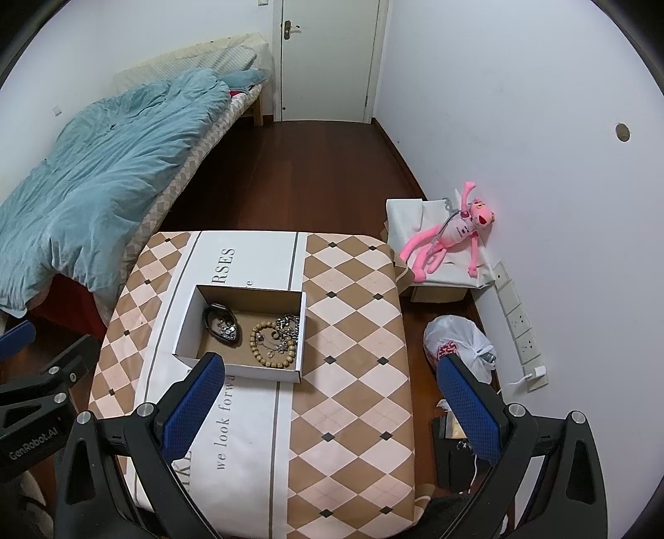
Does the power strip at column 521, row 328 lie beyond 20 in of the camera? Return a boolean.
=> true
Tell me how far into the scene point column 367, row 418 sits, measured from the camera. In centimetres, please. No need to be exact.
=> approx. 33 cm
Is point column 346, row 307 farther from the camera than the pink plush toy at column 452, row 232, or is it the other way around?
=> the pink plush toy at column 452, row 232
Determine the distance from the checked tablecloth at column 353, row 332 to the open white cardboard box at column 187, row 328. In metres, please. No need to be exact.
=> approx. 0.26 m
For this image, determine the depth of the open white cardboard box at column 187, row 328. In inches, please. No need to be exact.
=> approx. 13 in
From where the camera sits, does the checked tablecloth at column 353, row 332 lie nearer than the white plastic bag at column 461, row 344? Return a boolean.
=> true
